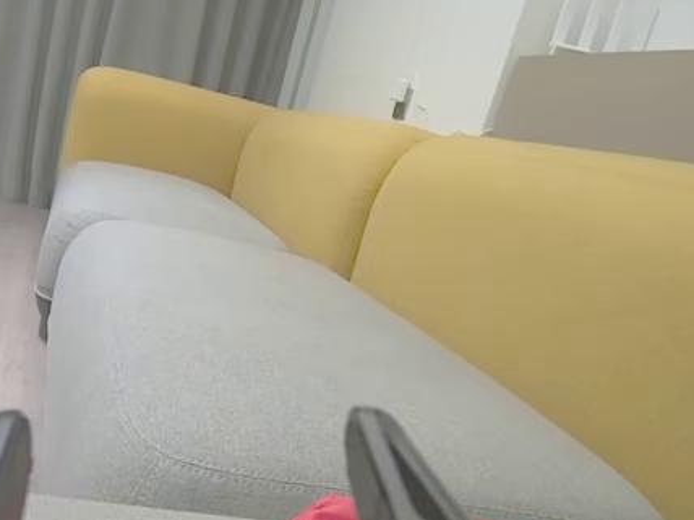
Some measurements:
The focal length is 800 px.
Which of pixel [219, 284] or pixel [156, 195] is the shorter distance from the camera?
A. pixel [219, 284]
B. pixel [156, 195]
A.
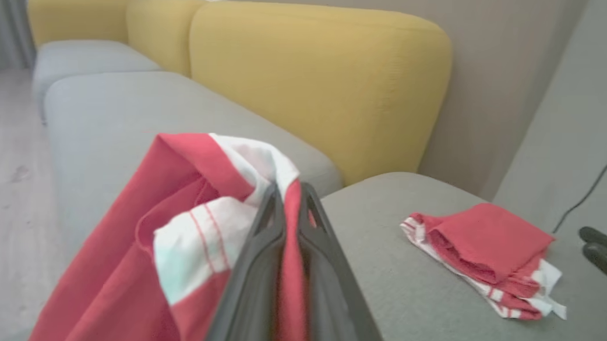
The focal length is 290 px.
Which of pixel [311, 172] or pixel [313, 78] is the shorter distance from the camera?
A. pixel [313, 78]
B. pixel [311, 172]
B.
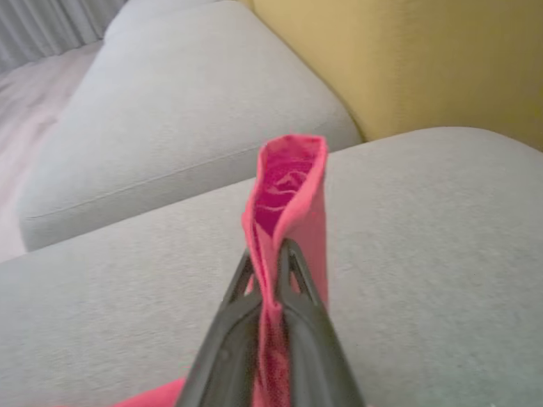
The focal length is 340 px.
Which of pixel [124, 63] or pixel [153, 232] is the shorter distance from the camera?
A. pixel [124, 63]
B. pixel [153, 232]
B.
